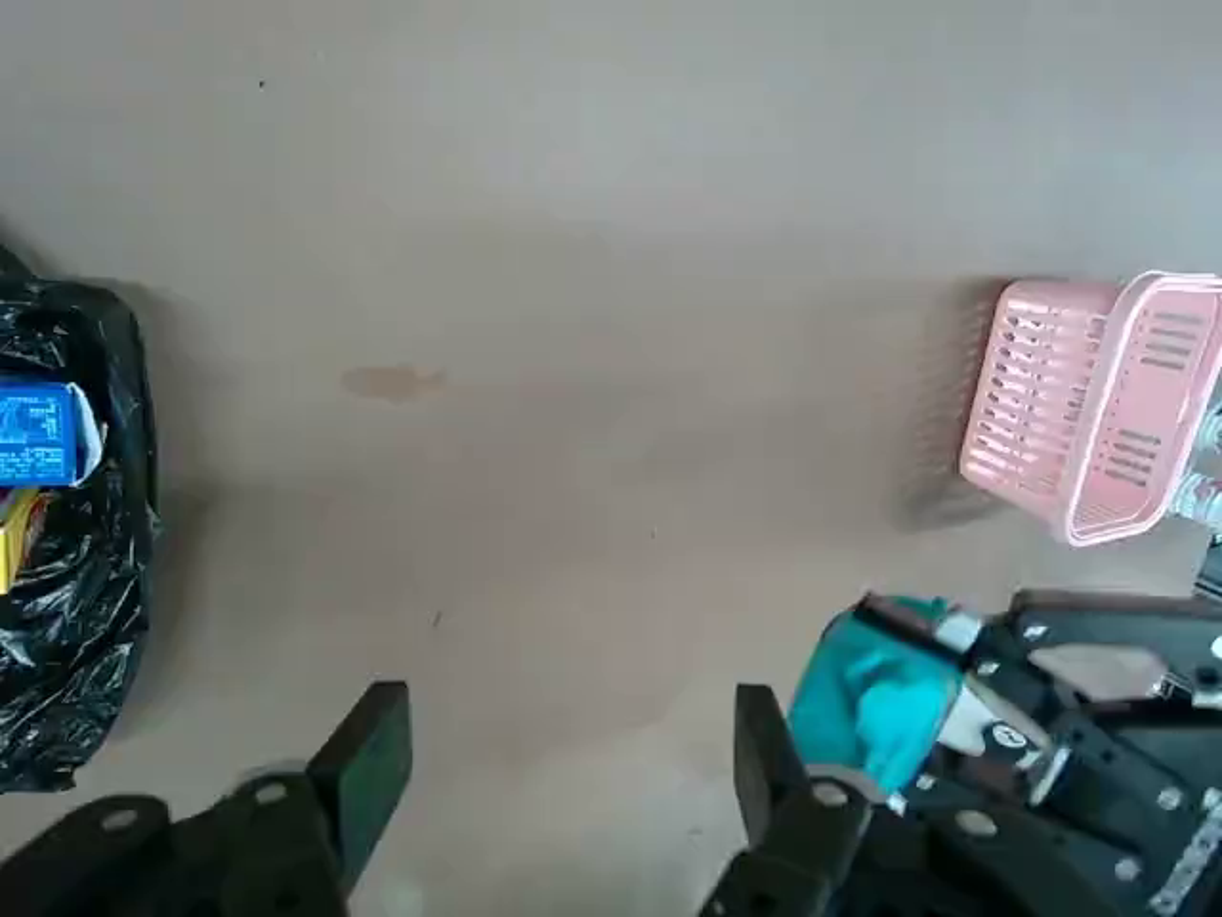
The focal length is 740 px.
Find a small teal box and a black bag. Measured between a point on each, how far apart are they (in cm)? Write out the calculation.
Small teal box: pixel (35, 409), depth ≈ 38.6 cm
Black bag: pixel (73, 612), depth ≈ 46.1 cm
Offset across the image ≈ 12.6 cm
Depth offset = 46.1 - 38.6 = 7.5 cm
Total distance = √(offset across the image² + depth offset²) = √(12.6² + 7.5²) = 14.7 cm
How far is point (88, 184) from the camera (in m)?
0.411
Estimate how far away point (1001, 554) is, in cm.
96.0
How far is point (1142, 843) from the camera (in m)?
0.222
